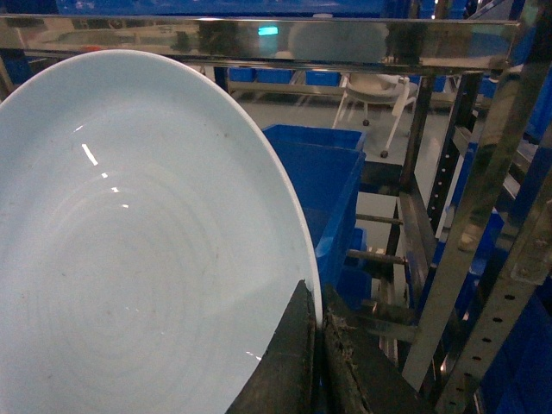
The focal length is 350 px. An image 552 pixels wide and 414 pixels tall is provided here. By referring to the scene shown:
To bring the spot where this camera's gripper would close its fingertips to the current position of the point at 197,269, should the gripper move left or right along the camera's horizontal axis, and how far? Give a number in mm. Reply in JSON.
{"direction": "left", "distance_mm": 38}

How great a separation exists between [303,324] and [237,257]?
0.043m

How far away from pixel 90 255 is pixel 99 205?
0.067 ft

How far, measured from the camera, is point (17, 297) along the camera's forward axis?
0.143m

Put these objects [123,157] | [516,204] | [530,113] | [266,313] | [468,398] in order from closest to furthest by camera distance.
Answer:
[266,313] → [123,157] → [530,113] → [516,204] → [468,398]

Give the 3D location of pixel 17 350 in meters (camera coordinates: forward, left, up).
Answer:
(0.137, 0.104, -0.054)

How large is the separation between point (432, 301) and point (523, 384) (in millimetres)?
248

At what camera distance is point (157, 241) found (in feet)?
0.417

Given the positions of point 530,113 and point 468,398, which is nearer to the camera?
point 530,113

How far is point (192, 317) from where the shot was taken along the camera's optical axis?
0.121m

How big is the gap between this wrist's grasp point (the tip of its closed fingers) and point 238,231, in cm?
3.2

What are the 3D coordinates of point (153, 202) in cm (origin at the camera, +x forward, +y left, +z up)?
(12.9, 4.7, 0.5)

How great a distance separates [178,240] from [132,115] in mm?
51

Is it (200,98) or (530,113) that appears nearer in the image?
(200,98)

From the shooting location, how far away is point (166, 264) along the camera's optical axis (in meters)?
0.125

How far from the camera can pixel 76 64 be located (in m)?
0.122

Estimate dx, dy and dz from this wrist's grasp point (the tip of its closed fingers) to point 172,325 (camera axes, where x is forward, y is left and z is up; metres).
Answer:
(0.022, 0.047, -0.017)

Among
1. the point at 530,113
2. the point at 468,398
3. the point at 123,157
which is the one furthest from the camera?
the point at 468,398

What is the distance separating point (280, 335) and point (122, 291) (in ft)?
0.272

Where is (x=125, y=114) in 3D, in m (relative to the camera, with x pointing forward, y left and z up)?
(0.131, 0.059, 0.038)

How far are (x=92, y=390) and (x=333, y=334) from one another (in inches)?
4.10

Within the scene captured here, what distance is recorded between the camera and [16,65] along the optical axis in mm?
508

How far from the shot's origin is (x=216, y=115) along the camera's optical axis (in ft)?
0.358

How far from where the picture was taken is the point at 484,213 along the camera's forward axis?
1.324 feet

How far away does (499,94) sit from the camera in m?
0.330

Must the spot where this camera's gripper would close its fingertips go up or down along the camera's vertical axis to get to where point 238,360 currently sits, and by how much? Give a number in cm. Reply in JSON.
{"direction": "down", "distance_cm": 2.4}
